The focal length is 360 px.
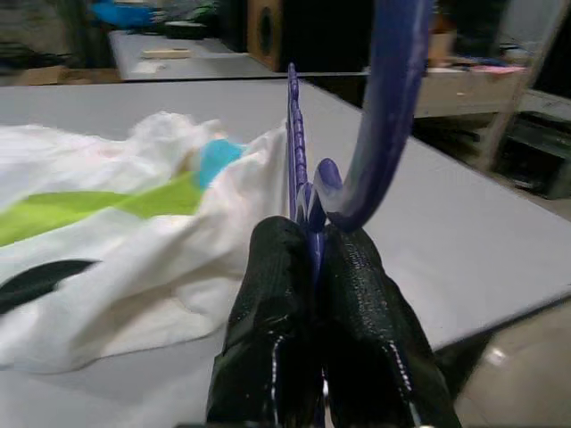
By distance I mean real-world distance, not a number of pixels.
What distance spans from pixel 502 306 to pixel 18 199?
36.3cm

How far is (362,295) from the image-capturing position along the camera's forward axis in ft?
0.204

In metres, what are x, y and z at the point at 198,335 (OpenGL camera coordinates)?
(-0.054, -0.077, -0.224)

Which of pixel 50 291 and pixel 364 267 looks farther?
pixel 50 291

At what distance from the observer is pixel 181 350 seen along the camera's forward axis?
0.215 metres

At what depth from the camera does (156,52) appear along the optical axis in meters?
0.928

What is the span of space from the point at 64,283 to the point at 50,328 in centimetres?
2.3

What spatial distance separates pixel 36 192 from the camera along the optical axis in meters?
0.248

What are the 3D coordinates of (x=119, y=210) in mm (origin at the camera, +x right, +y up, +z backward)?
(-109, 1, -236)

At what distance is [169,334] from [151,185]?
4.61 inches

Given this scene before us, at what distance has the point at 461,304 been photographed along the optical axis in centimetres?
27.2

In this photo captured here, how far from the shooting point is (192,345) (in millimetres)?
219

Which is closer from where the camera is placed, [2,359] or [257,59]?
[2,359]

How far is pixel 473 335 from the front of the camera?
0.250 m

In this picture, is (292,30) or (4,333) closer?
(4,333)

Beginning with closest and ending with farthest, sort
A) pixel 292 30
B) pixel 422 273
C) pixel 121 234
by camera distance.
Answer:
pixel 121 234 → pixel 422 273 → pixel 292 30

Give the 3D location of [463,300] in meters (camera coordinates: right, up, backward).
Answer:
(0.137, -0.068, -0.275)

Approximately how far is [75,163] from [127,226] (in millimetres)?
77

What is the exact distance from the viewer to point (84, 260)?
218 millimetres

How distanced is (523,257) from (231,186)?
0.940ft

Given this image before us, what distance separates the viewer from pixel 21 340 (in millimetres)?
180

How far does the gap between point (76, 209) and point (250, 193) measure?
13.0cm

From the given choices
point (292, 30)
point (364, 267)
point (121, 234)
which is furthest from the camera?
point (292, 30)
